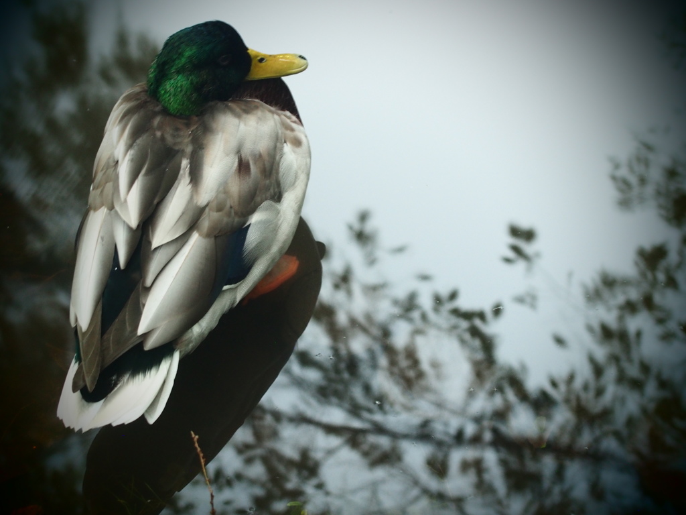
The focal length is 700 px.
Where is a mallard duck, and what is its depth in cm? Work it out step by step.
Location: (178, 222)
Edge pixels: (98, 425), (244, 46)
Size in pixels = sqrt((244 - 98)^2 + (425 - 46)^2) = 406 px
True size: about 38.0 cm
Depth = focal length * true size / size in pixels = 700 * 38.0 / 406 = 65.5 cm
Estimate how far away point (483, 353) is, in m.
0.767
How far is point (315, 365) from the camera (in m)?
0.743
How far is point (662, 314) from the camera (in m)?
0.792
